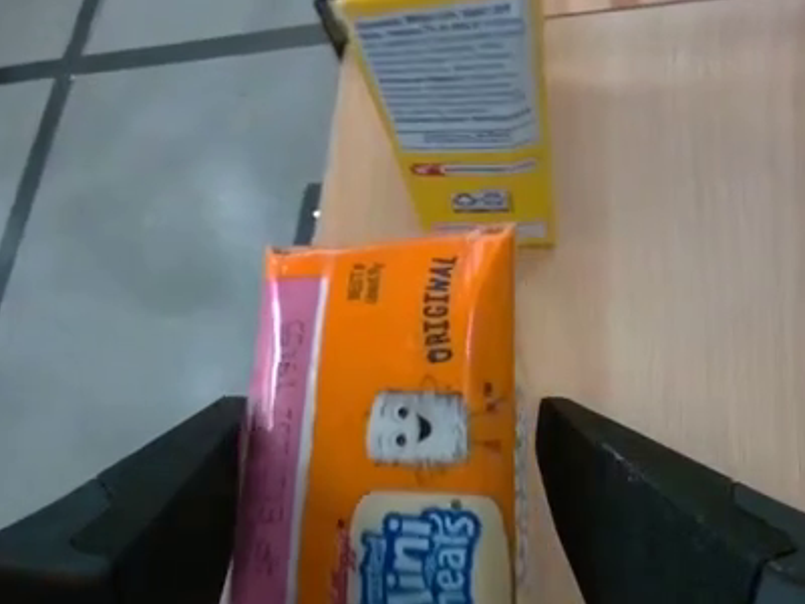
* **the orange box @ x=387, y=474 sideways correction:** 4 millimetres to the left
